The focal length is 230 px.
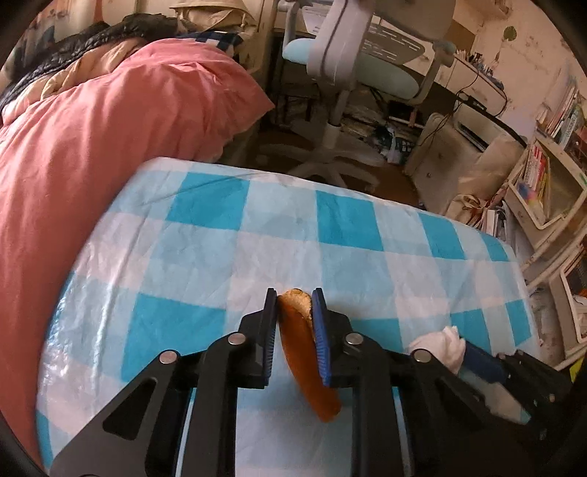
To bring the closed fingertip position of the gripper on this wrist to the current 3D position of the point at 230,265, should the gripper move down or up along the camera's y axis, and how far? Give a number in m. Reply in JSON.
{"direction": "up", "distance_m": 0.019}

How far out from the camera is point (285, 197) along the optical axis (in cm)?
17.3

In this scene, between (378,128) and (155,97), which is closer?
(155,97)

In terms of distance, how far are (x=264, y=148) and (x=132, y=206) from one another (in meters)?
0.847

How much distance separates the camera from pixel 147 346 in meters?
0.089

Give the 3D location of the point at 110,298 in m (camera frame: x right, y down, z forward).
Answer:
(-0.104, 0.034, 0.096)

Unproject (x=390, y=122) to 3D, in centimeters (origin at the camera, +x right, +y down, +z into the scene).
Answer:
(60.0, -71.4, 115.6)

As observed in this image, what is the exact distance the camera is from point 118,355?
0.261 ft

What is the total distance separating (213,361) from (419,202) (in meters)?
1.179

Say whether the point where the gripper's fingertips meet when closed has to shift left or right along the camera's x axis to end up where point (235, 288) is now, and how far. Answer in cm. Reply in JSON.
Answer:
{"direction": "left", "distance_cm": 3.1}

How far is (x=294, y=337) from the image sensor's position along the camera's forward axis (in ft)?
0.337

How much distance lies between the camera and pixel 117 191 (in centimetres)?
14.4

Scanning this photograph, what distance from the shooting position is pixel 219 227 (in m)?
0.144

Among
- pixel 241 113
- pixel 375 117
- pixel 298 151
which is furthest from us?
pixel 375 117

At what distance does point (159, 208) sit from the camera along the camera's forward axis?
0.140m

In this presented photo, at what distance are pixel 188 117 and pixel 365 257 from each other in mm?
273

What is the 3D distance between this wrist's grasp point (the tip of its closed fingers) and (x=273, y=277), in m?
0.016

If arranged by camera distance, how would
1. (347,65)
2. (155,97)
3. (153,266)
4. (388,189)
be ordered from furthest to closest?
(388,189) → (347,65) → (155,97) → (153,266)

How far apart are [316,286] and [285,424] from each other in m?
0.082

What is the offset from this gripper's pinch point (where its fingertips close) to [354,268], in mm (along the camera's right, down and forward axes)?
(42, -15, 17)

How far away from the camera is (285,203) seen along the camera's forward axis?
0.558ft

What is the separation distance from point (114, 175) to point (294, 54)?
1.558ft

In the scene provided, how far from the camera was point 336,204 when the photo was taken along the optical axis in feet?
0.598

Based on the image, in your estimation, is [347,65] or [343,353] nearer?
[343,353]

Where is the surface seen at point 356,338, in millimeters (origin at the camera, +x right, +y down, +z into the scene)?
(24, 37, 76)

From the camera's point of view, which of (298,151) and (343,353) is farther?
(298,151)

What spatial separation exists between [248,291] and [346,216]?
0.098 metres
